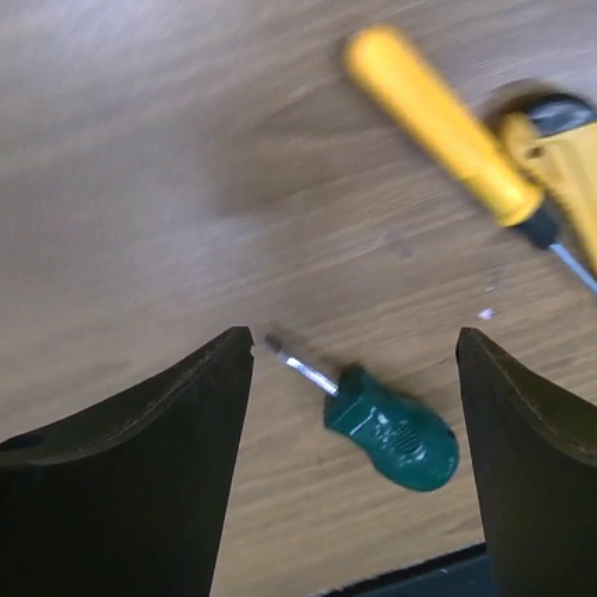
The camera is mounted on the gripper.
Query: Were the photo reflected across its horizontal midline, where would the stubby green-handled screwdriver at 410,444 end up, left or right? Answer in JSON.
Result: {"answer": "right"}
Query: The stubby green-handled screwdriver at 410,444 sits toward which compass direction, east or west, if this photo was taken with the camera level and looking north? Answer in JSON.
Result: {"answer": "east"}
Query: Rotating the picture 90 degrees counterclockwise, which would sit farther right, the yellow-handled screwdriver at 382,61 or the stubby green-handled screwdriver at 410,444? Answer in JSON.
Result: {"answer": "the stubby green-handled screwdriver"}
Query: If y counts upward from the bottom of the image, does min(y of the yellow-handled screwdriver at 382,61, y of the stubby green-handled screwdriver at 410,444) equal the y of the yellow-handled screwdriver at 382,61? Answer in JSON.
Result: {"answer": "no"}
